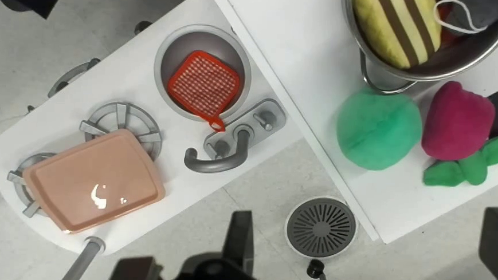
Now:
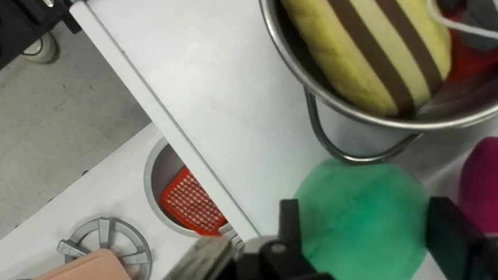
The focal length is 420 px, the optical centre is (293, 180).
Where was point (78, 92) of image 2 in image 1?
out of view
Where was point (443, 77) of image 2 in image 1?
[435, 51]
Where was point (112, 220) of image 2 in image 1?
[127, 104]
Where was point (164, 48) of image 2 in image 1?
[261, 7]
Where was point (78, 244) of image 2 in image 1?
[96, 124]
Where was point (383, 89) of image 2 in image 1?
[404, 56]
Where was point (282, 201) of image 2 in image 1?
[347, 114]
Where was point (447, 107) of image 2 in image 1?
[433, 66]
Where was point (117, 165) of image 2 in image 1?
[129, 56]
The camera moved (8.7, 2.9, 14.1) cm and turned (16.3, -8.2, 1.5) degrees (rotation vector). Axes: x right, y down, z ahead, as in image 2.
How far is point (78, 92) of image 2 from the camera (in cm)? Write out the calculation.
In image 1: out of view, so can't triangulate
Depth by eye ~ 103.9 cm
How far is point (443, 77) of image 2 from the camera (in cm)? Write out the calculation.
In image 1: (435, 51)
Lens distortion: small
With the camera's turn undone = (435, 51) rotated by (-16.3, 8.2, -1.5) degrees = (495, 166)
Shift in y = 166 - 77 = 89 px
Pixels from centre = 166 - 180 = -14 px
Depth = (focal length * move down - pixels from centre * move ahead) / shift = (420 * 2.9 - (-14) * 14.1) / 89 = (1218 - (-197.4)) / 89 = 1415.4 / 89 = 15.9 cm
